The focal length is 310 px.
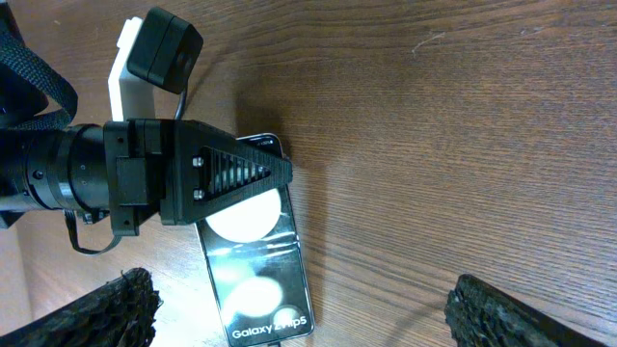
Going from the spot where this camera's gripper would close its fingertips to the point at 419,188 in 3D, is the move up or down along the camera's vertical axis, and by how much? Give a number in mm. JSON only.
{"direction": "up", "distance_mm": 25}

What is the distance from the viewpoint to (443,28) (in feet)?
0.57

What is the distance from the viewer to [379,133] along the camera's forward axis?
203 mm

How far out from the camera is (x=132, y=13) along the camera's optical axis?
34.5cm

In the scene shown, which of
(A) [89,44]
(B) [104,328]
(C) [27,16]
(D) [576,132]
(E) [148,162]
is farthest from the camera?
(C) [27,16]

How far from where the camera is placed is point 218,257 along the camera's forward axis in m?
0.24

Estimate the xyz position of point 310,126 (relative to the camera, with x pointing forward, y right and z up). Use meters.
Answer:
(0.232, 0.004, 0.034)

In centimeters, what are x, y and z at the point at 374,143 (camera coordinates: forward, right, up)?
(20.6, 4.5, 1.9)

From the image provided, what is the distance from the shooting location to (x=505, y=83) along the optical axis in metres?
0.16

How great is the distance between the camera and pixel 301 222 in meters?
0.25

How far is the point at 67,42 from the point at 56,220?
0.33 meters

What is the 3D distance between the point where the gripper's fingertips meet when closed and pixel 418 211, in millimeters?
124

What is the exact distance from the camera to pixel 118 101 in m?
0.19

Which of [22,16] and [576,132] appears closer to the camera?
[576,132]

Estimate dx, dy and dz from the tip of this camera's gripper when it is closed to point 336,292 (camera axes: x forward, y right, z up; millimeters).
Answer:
(145, 24, -57)

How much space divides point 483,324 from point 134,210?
172 mm

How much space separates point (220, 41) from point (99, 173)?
0.15 m

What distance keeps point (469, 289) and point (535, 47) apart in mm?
133

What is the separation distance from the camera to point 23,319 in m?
0.74

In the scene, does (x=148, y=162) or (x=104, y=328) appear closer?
(x=104, y=328)

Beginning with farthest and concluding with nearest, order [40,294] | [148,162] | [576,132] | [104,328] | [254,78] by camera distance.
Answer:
1. [40,294]
2. [254,78]
3. [148,162]
4. [576,132]
5. [104,328]

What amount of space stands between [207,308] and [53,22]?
18.89 inches

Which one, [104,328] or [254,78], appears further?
[254,78]

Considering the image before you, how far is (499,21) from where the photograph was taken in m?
0.16

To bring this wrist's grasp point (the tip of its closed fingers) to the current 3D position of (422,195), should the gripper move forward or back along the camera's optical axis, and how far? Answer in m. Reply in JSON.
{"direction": "forward", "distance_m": 0.098}

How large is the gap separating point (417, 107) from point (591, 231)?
0.344 ft

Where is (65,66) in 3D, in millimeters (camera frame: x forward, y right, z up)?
(465, -361, 160)
